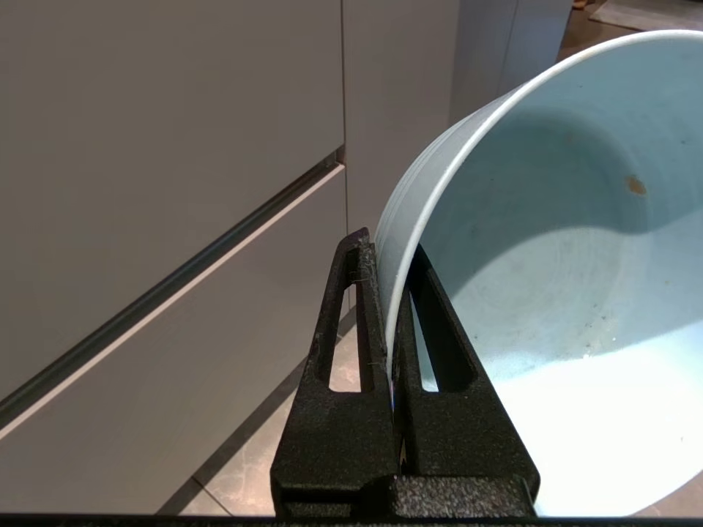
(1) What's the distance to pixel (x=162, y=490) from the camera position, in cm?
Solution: About 61.3cm.
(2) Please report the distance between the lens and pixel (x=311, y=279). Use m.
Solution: It's 0.697m away.
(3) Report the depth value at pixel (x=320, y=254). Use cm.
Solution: Pixel (x=320, y=254) sits about 68.4cm away.
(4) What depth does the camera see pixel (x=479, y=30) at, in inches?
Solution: Somewhere near 30.3in.
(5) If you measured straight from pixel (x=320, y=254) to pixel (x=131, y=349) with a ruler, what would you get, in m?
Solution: 0.301m or so.
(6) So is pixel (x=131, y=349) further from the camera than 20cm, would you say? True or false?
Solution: True.
